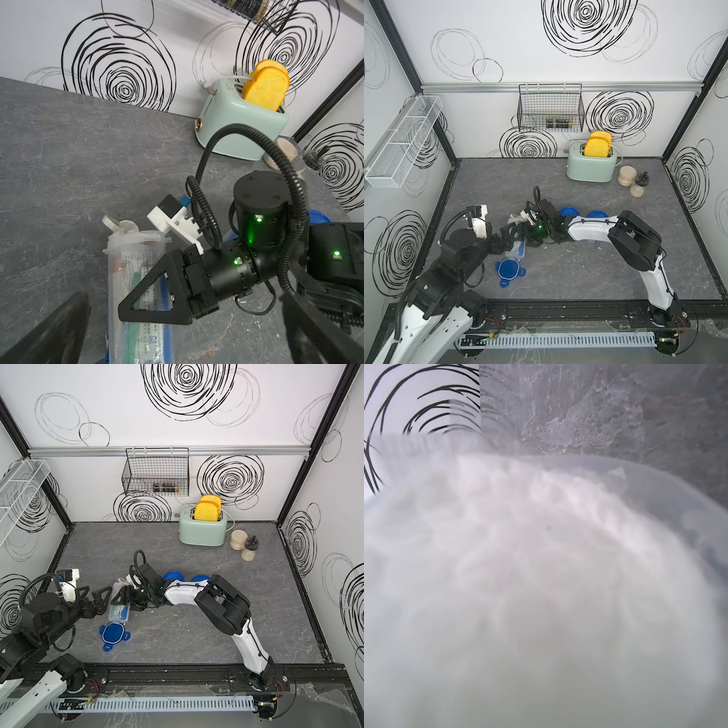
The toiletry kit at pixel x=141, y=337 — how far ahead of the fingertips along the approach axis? 5.8 centimetres.
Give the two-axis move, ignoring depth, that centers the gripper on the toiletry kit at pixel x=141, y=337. Left 4.3 centimetres, then down 13.8 centimetres.
